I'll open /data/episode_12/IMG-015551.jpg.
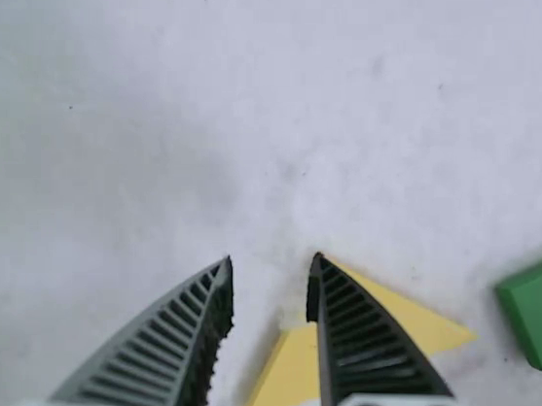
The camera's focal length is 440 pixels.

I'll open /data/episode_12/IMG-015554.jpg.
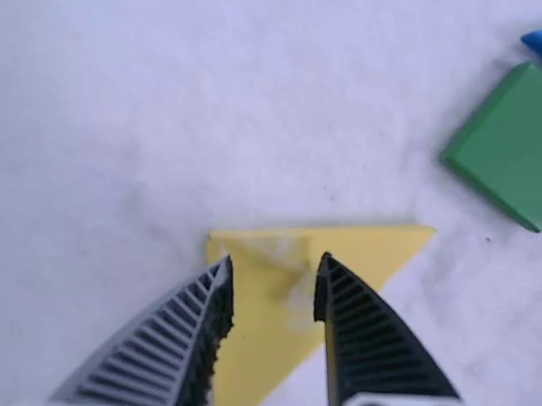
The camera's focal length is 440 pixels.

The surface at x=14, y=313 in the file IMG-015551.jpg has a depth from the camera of 0.16 metres.
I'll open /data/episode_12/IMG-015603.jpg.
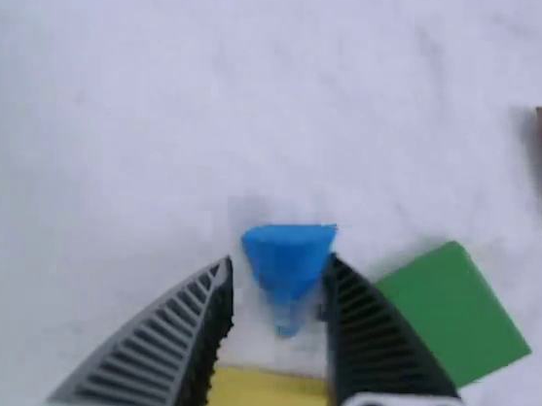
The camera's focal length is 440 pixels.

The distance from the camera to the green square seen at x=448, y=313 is 0.12 metres.
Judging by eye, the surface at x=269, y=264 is 0.12 metres from the camera.
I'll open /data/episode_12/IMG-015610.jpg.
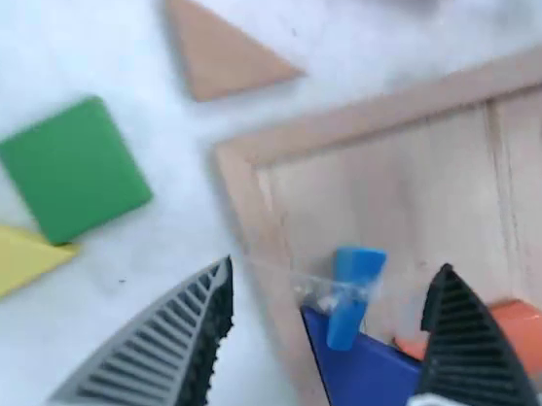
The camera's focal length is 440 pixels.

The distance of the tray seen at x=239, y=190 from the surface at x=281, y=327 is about 0.05 metres.
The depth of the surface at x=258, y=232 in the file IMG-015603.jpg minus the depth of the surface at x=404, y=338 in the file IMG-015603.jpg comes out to 0.03 metres.
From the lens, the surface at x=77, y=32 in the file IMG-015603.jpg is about 0.12 metres away.
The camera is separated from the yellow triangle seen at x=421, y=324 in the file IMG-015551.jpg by 0.17 metres.
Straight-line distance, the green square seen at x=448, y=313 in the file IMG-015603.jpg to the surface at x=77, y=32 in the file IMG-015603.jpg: 0.13 metres.
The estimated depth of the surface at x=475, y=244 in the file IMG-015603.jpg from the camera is 0.12 metres.
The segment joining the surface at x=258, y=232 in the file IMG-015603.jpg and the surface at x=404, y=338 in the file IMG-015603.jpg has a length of 0.05 metres.
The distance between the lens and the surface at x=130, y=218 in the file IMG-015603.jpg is 0.13 metres.
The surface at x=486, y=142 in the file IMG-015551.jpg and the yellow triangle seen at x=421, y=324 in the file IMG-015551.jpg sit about 0.08 metres from each other.
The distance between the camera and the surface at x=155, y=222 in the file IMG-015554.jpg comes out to 0.14 metres.
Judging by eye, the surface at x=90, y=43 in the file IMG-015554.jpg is 0.13 metres from the camera.
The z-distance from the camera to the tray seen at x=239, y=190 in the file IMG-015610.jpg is 0.14 metres.
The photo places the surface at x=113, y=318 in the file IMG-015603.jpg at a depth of 0.14 metres.
